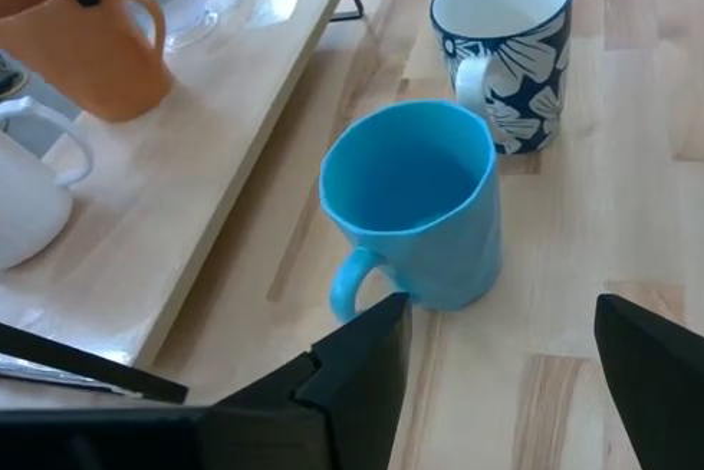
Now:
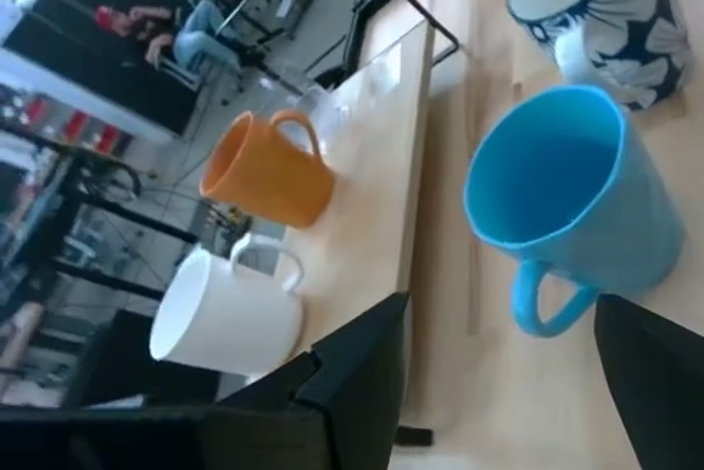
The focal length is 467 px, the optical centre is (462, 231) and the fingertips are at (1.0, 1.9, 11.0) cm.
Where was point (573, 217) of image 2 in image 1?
[420, 225]
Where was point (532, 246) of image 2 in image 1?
[373, 236]
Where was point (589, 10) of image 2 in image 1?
[499, 50]
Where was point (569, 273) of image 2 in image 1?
[394, 273]
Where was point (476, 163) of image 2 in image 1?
[344, 138]
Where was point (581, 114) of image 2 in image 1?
[459, 136]
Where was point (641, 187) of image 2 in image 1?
[485, 221]
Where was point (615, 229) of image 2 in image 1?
[452, 248]
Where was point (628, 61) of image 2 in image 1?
[511, 108]
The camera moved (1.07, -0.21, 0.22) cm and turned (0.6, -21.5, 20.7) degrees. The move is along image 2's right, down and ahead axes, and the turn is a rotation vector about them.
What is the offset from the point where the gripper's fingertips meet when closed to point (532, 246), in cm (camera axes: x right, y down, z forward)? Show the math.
In image 1: (373, 236)
Lens distortion: small
With the camera's turn undone = (373, 236) rotated by (-0.6, 21.5, -20.7) degrees = (555, 240)
Shift in x = 555 − 532 = 23 px
Pixels from centre = 555 − 462 = 93 px
Depth = (focal length × move right − pixels from centre × move ahead) / shift = (467 × 1.07 − 93 × 0.22) / 23 = (499.69 − 20.46) / 23 = 479.23 / 23 = 20.8 cm
Right of the camera = (x − centre x) × depth / focal length = (532 − 462) × 20.8 / 467 = 3.1 cm
Down from the camera = (y − centre y) × depth / focal length = (246 − 231) × 20.8 / 467 = 0.7 cm
From the fingertips = (right, down, depth) − fingertips = (3.1, 0.7, 20.8) − (1.0, 1.9, 11.0) = (2.1, -1.2, 9.8) cm
Between the fingers? no
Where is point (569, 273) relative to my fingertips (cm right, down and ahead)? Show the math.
In image 1: (394, 273)
Lens distortion: small
With the camera's turn undone = (394, 273) rotated by (-0.6, 21.5, -20.7) degrees = (589, 269)
Shift in x = 589 − 569 = 20 px
Pixels from centre = 589 − 462 = 127 px
Depth = (focal length × move right − pixels from centre × move ahead) / shift = (467 × 1.07 − 127 × 0.22) / 20 = (499.69 − 27.94) / 20 = 471.75 / 20 = 23.6 cm
Right of the camera = (x − centre x) × depth / focal length = (569 − 462) × 23.6 / 467 = 5.4 cm
Down from the camera = (y − centre y) × depth / focal length = (273 − 231) × 23.6 / 467 = 2.1 cm
From the fingertips = (right, down, depth) − fingertips = (5.4, 2.1, 23.6) − (1.0, 1.9, 11.0) = (4.4, 0.2, 12.6) cm
Between the fingers? no
